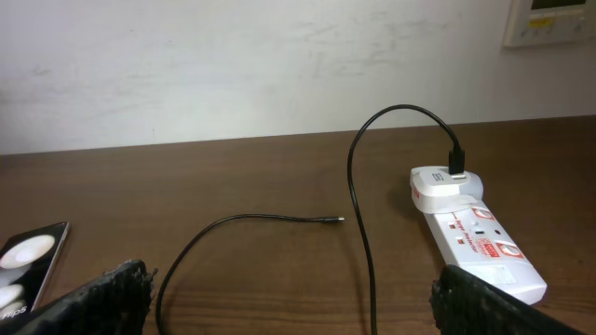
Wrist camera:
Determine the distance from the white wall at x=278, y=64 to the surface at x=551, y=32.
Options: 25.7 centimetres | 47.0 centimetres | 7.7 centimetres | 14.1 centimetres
47.0 centimetres
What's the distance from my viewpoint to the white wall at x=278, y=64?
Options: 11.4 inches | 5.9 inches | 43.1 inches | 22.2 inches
22.2 inches
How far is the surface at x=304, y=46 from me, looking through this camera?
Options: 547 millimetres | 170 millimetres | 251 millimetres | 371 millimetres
547 millimetres
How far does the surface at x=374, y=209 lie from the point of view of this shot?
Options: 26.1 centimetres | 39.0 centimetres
39.0 centimetres
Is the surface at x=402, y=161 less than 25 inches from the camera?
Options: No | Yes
Yes
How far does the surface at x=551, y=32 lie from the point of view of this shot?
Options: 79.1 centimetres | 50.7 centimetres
50.7 centimetres
